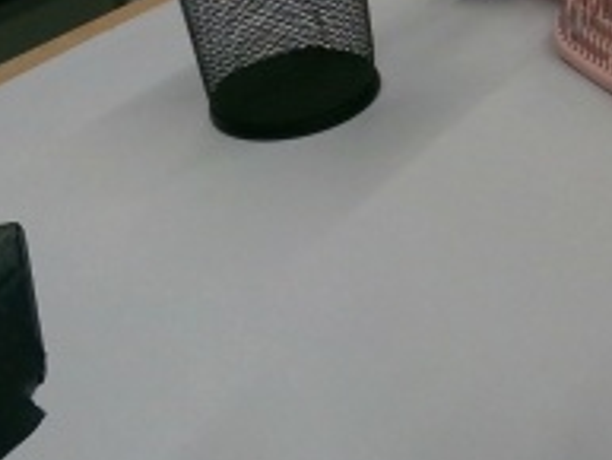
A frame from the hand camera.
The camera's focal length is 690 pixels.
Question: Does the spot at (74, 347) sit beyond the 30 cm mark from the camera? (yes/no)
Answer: no

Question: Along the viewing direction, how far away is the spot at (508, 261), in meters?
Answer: ~0.215 m

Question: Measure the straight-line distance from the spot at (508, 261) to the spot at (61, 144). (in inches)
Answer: ~9.2 in

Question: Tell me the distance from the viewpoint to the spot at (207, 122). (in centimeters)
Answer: ~33.5 cm

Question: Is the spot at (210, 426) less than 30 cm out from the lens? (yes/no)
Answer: yes

